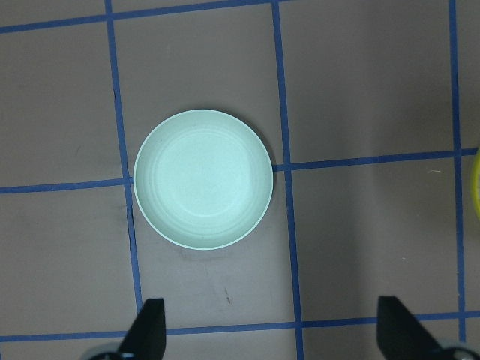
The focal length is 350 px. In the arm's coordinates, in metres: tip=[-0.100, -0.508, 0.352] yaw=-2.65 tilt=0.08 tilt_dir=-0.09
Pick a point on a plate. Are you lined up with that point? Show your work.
Plate: pixel (204, 175)
Going straight down, the gripper lands at: (265, 206)
Error right in the image ≈ -0.091 m
Error up in the image ≈ 0.043 m
Image right, in the arm's axes = (cos(yaw), sin(yaw)) = (cos(-2.65), sin(-2.65)) = (-0.882, -0.472)
Image up, in the arm's axes = (-sin(yaw), cos(yaw)) = (0.472, -0.882)
Move = error right * image right + error up * image up = -0.091 * (-0.882, -0.472) + 0.043 * (0.472, -0.882) = (0.101, 0.005) m
Target = tip + move = (-0.100, -0.508) + (0.101, 0.005) = (0.001, -0.503) m
Distance to move = sqrt(0.101^2 + 0.005^2) = 0.101 m
Lined up (within 0.02 m)? 0.101 >= 0.02, so no
